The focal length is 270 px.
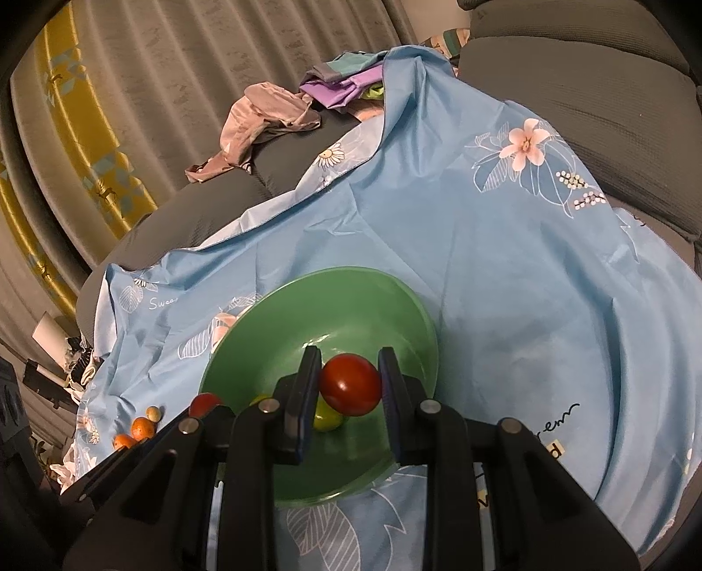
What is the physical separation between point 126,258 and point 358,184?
60.7 centimetres

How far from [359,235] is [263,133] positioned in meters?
0.375

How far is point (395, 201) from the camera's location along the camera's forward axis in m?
0.468

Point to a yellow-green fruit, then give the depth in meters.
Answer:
(327, 417), 0.199 meters

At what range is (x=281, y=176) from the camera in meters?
0.563

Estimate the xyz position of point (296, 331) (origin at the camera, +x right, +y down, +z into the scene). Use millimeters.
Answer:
(-59, 47, 278)

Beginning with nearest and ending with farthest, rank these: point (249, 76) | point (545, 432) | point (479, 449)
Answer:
point (479, 449), point (545, 432), point (249, 76)

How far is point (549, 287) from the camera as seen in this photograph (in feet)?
0.765

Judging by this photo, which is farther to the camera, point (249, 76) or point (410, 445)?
point (249, 76)

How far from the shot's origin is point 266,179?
57.0cm

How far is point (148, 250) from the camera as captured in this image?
0.523 metres

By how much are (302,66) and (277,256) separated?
2.973 feet

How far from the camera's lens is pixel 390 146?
50.2cm

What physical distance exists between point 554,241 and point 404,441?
1.031 feet

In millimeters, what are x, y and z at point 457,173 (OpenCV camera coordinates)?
(200, -215, 450)

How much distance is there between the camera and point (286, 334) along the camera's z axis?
0.276 m

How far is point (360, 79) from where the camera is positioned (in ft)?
1.470

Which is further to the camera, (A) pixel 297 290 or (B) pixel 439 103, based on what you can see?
(B) pixel 439 103
